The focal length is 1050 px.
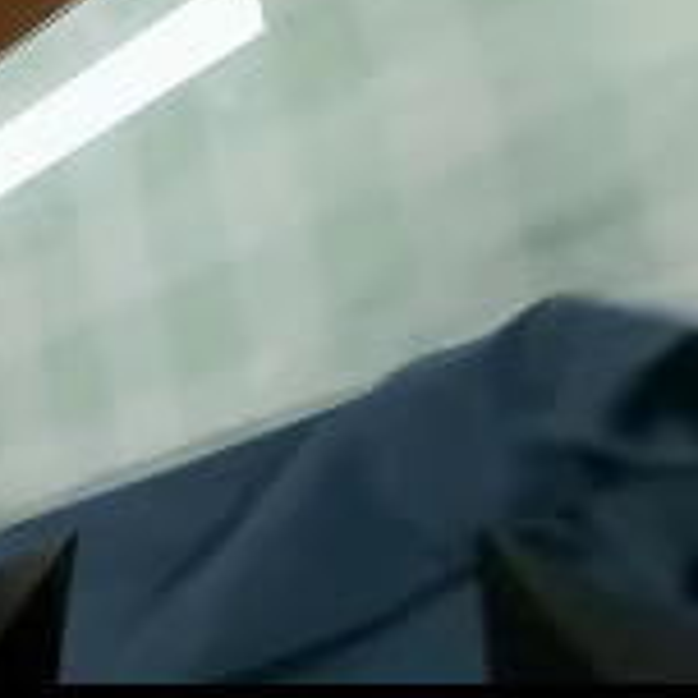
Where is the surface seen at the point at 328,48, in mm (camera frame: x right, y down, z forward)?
(-8, -108, 379)

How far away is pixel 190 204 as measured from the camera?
416 mm

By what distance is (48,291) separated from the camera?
46.6 centimetres

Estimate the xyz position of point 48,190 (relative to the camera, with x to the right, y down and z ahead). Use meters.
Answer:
(-0.135, -0.072, 0.466)

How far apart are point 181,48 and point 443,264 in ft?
0.50

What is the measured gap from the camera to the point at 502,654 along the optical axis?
0.18m

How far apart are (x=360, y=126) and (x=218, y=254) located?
7.8 centimetres

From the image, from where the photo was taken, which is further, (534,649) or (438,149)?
(438,149)

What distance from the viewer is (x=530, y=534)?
321 millimetres

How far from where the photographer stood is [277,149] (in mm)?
391

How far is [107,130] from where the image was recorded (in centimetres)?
44.4

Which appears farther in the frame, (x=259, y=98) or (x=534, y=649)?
(x=259, y=98)

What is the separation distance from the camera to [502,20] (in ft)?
1.12

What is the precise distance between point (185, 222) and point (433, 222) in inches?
4.47

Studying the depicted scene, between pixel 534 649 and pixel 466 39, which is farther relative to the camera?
pixel 466 39

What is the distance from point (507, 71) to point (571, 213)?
51 mm

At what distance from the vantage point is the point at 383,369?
1.194 ft

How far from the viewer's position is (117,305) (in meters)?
0.44

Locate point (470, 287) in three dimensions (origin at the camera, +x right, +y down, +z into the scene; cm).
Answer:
(3.9, -2.0, 34.5)

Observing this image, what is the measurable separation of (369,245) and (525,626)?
0.21 meters

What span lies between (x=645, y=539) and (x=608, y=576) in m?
0.01
